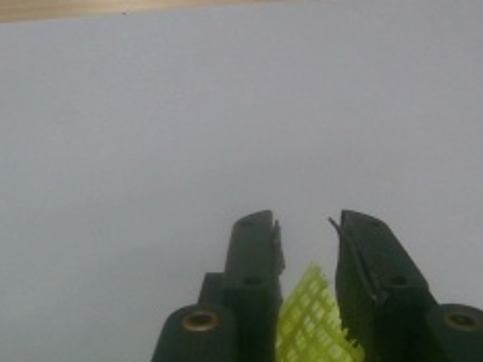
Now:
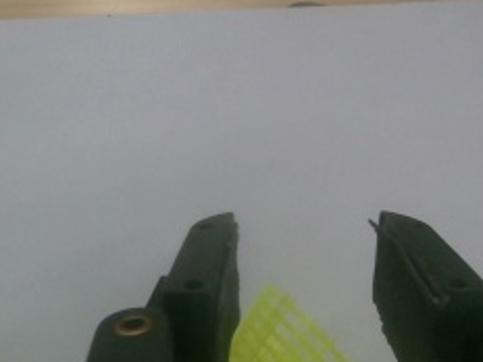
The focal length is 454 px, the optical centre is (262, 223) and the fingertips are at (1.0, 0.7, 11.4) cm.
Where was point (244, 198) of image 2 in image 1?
[258, 196]
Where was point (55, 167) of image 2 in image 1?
[71, 166]
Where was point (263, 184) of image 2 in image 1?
[275, 180]
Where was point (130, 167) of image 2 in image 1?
[145, 166]
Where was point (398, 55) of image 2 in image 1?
[409, 43]
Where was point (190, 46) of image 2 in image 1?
[202, 42]
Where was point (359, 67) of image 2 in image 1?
[369, 57]
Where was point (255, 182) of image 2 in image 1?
[267, 178]
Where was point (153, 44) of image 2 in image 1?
[166, 41]
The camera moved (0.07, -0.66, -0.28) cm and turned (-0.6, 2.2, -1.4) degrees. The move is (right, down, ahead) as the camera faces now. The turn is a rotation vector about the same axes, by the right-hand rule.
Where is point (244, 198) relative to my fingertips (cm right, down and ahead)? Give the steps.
Same point in image 1: (258, 196)
Lens distortion: small
Without the rotation = (258, 196) rotated by (0.6, -2.2, 1.4) degrees = (241, 191)
Shift in y = 191 − 198 = -7 px, too small to triangulate
Depth by eye ≈ 19.1 cm
Right of the camera = (x − centre x) × depth / focal length = (244 − 262) × 19.1 / 454 = -0.8 cm
Down from the camera = (y − centre y) × depth / focal length = (198 − 223) × 19.1 / 454 = -1.1 cm
From the fingertips = (right, down, depth) − fingertips = (-0.8, -1.1, 19.1) − (1.0, 0.7, 11.4) = (-1.8, -1.8, 7.7) cm
Would closing now pinch that exact spot? no
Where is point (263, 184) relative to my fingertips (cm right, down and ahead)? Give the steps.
Same point in image 1: (275, 180)
Lens distortion: small
Without the rotation = (275, 180) rotated by (0.6, -2.2, 1.4) degrees = (259, 175)
Shift in y = 175 − 184 = -9 px, too small to triangulate
Depth by eye ≈ 19.8 cm
Right of the camera = (x − centre x) × depth / focal length = (263 − 262) × 19.8 / 454 = 0.0 cm
Down from the camera = (y − centre y) × depth / focal length = (184 − 223) × 19.8 / 454 = -1.7 cm
From the fingertips = (right, down, depth) − fingertips = (0.0, -1.7, 19.8) − (1.0, 0.7, 11.4) = (-1.0, -2.4, 8.4) cm
Would closing now pinch that exact spot? no
